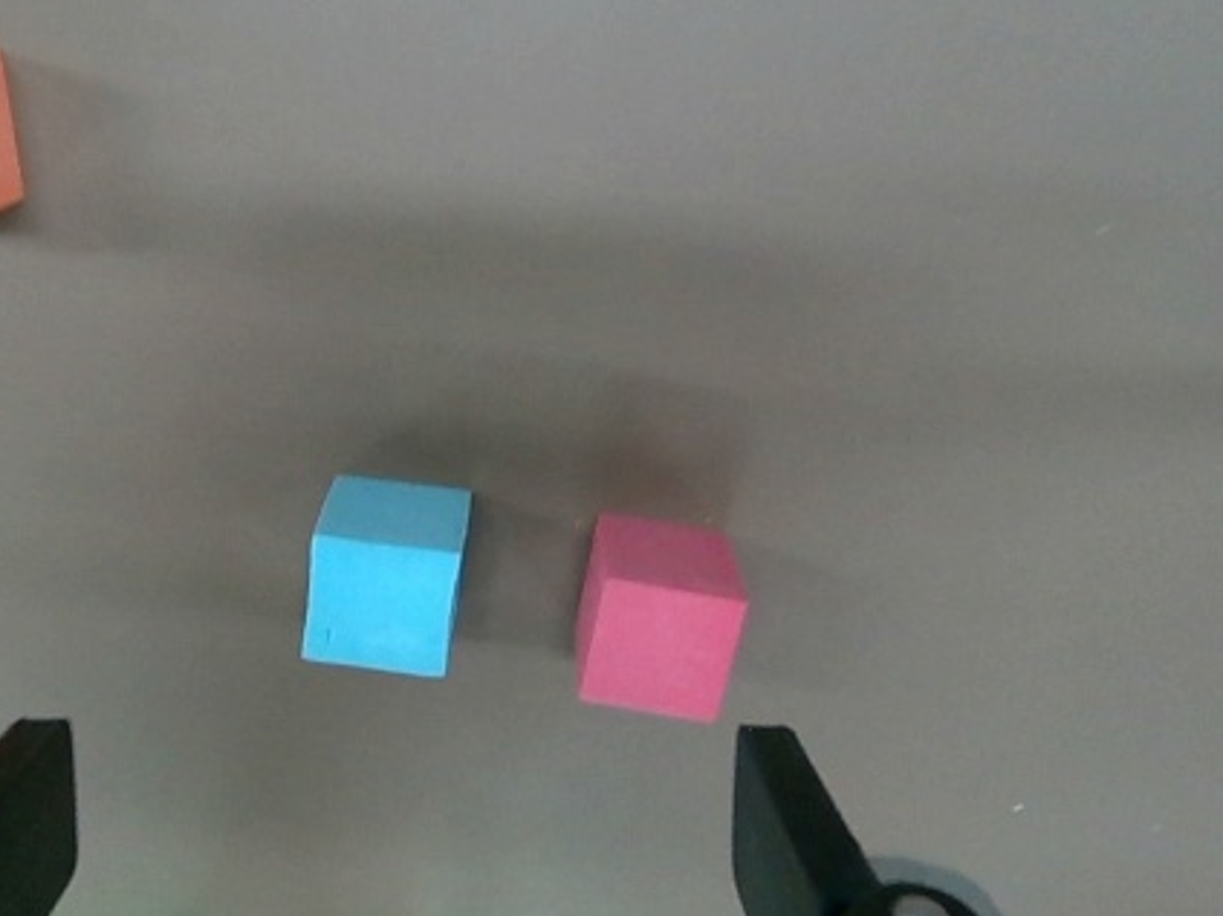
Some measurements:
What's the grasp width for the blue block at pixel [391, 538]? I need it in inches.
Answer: About 2.4 in.
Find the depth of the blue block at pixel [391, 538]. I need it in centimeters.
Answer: Roughly 45.7 cm from the viewpoint.
